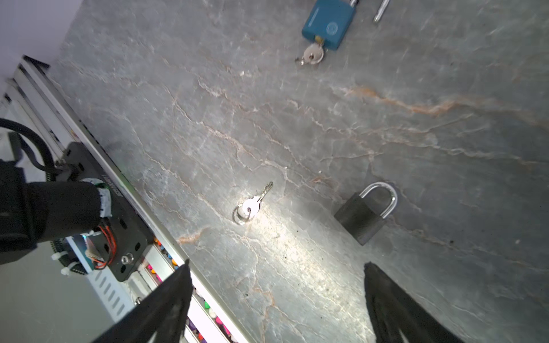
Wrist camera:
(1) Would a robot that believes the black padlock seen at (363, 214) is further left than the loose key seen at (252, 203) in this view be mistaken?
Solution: Yes
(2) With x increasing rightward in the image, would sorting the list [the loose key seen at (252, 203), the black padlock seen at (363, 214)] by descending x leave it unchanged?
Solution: No
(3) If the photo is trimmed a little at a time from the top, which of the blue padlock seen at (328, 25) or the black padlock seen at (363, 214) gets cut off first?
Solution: The blue padlock
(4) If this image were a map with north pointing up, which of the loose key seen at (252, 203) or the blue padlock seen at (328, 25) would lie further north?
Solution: The blue padlock
